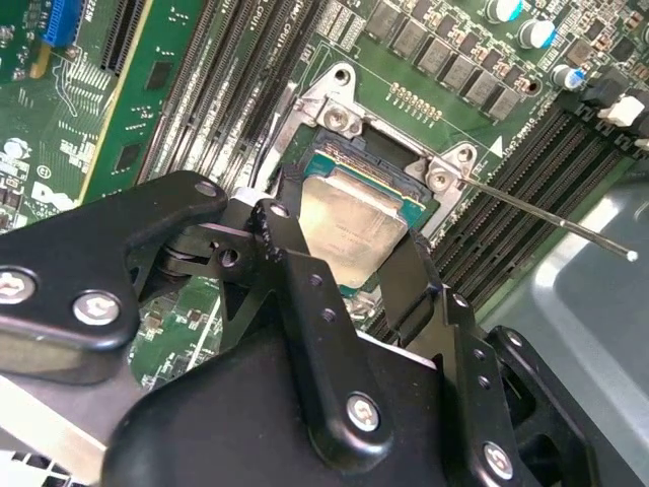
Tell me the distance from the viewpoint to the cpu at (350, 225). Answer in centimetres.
Approximately 14.4 centimeters.
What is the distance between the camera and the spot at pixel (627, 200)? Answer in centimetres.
Approximately 16.1 centimeters.
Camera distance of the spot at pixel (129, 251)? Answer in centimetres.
Approximately 7.5 centimeters.
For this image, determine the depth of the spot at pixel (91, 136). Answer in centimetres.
Approximately 14.9 centimeters.
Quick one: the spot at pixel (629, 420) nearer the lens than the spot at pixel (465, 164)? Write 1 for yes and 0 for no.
1
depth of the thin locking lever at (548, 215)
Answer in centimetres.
Approximately 11.4 centimeters.
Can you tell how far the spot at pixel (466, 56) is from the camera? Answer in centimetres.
Approximately 13.7 centimeters.
